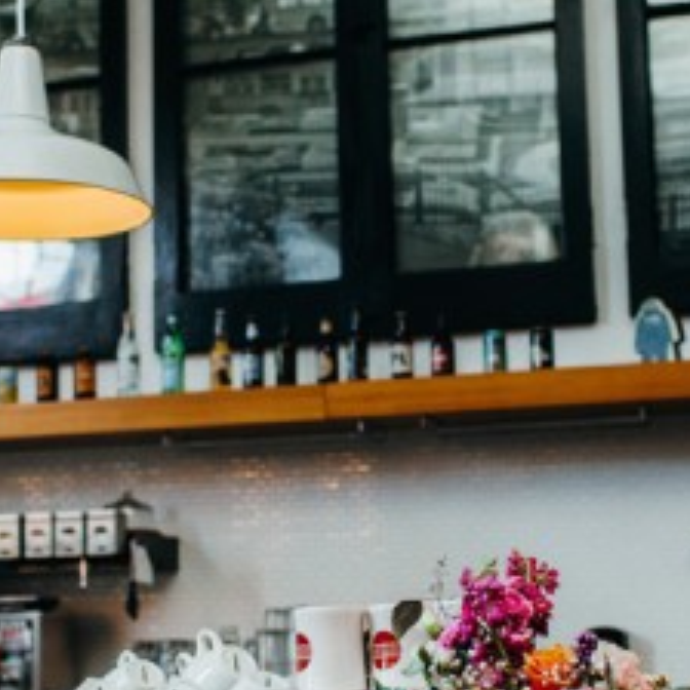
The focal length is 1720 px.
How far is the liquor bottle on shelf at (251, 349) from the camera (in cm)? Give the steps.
Endpoints: (251, 317), (251, 388)
Physical size ≈ 20.7 cm
Apparent size = 388 - 317 = 71 px
Depth = focal length · physical size / apparent size = 1720 · 20.7 / 71 = 501.5 cm
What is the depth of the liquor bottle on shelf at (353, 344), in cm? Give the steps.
Endpoints: (355, 308), (354, 381)
Physical size ≈ 21.2 cm
Apparent size = √((355 - 354)² + (381 - 308)²) = 73 px
Depth = focal length · physical size / apparent size = 1720 · 21.2 / 73 = 499.5 cm
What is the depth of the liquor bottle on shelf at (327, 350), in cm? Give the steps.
Endpoints: (327, 317), (327, 384)
Physical size ≈ 19.5 cm
Apparent size = 384 - 317 = 67 px
Depth = focal length · physical size / apparent size = 1720 · 19.5 / 67 = 500.6 cm
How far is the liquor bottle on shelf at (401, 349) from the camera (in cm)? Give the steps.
Endpoints: (401, 311), (401, 379)
Physical size ≈ 19.4 cm
Apparent size = 379 - 311 = 68 px
Depth = focal length · physical size / apparent size = 1720 · 19.4 / 68 = 490.7 cm
